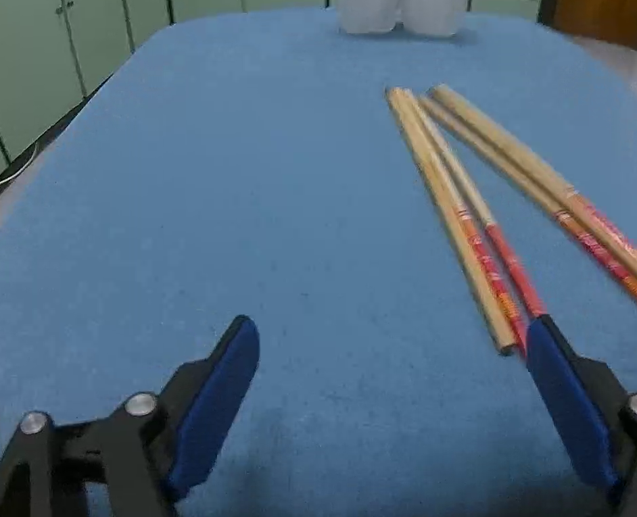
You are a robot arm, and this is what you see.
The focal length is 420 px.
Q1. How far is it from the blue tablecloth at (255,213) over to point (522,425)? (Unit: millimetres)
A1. About 163 mm.

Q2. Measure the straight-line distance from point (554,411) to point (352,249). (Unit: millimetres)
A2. 126 mm or so.

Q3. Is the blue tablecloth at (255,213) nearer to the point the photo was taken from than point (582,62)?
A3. yes

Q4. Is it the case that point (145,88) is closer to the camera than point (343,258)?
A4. no

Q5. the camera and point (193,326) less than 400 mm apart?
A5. yes

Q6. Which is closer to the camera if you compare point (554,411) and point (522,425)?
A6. Closer: point (554,411)

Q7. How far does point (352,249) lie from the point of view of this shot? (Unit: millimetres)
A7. Somewhere near 198 mm.

